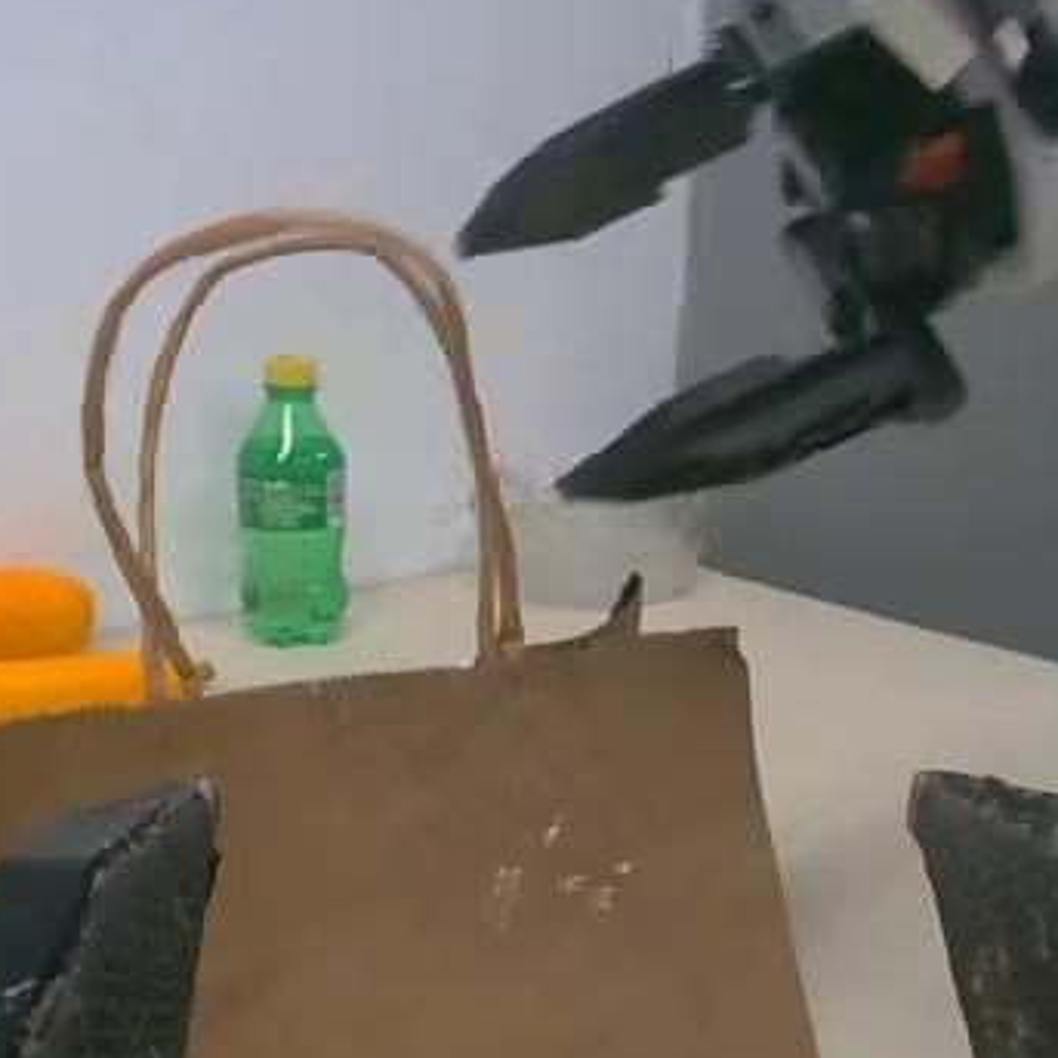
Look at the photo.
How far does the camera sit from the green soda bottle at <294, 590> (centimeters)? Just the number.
70.2
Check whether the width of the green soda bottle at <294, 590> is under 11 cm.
Yes.
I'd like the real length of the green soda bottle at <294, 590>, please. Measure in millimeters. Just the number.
160
